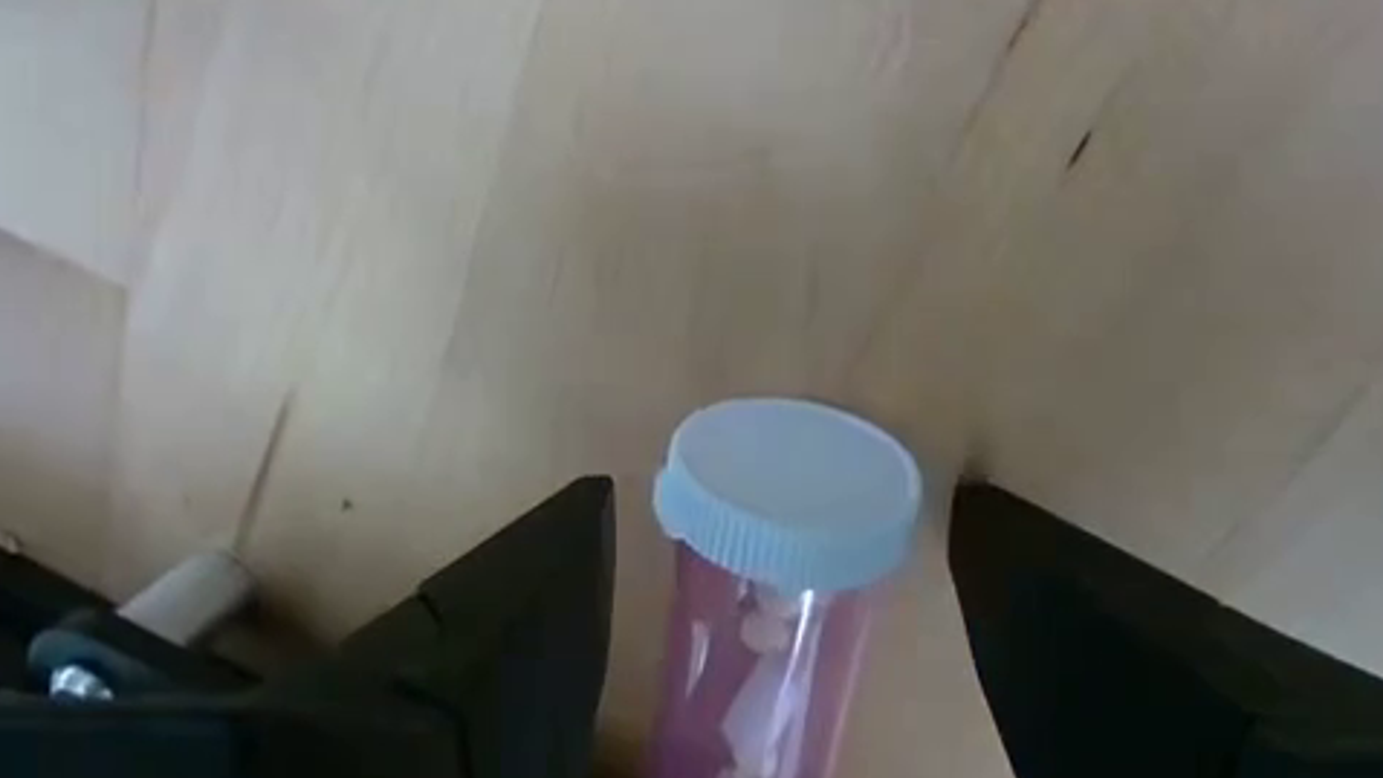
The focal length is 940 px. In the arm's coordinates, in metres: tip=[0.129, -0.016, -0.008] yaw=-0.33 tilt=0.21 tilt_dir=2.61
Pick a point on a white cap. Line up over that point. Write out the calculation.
White cap: pixel (788, 481)
Going straight down, the gripper lands at: (781, 518)
Gap right in the picture ≈ 0.002 m
Gap up in the picture ≈ 0.008 m
Picture right, in the arm's axes = (cos(yaw), sin(yaw)) = (cos(-0.33), sin(-0.33)) = (0.946, -0.324)
Picture up, in the arm's axes = (-sin(yaw), cos(yaw)) = (0.324, 0.946)
Move = gap right × picture right + gap up × picture up = 0.002 × (0.946, -0.324) + 0.008 × (0.324, 0.946) = (0.004, 0.007) m
Goal = tip + move = (0.129, -0.016) + (0.004, 0.007) = (0.133, -0.009) m
Length of the move = √(0.004² + 0.007²) = 0.008 m
Lined up before moving (within 0.02 m)? 0.008 < 0.02, so yes
